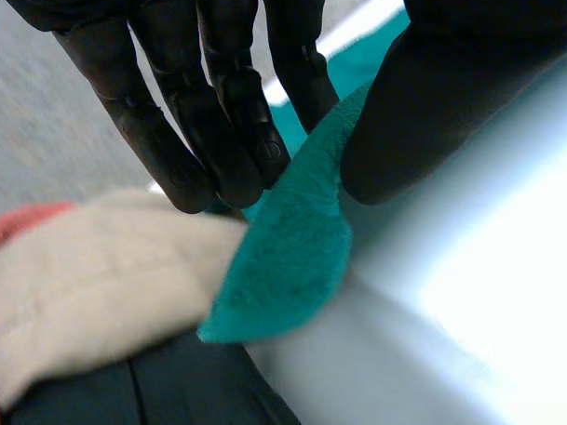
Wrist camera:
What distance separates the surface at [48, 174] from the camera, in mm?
540
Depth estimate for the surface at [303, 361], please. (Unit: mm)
201
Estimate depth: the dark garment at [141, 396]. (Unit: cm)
18.2
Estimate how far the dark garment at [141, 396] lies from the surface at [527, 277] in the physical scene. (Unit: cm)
19.9
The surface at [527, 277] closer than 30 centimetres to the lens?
Yes
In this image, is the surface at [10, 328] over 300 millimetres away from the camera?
No
